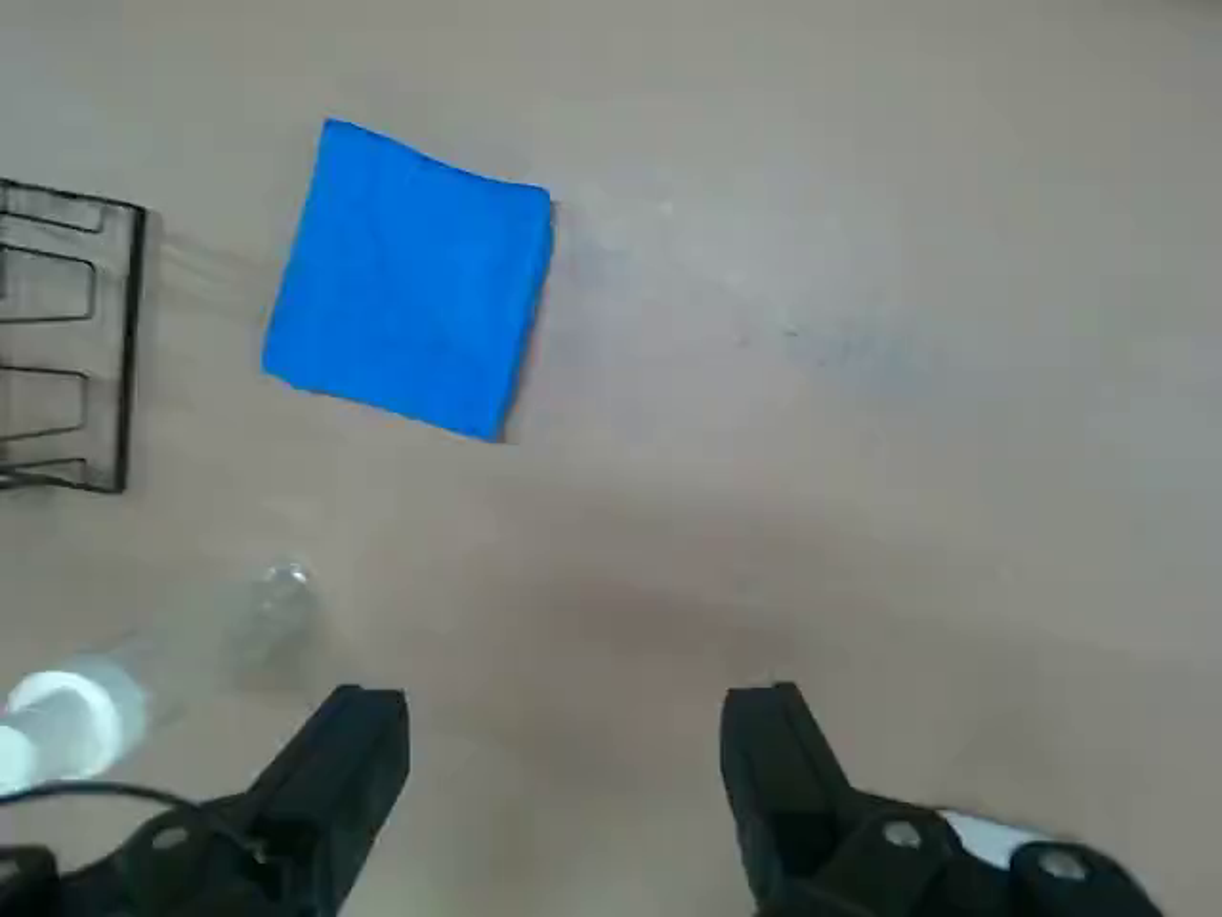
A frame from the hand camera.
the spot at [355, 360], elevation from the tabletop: 3.3 centimetres.
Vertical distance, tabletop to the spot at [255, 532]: 0.0 centimetres.
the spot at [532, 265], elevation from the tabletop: 2.0 centimetres.
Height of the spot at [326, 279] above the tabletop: 3.1 centimetres.
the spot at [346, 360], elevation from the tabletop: 3.3 centimetres.
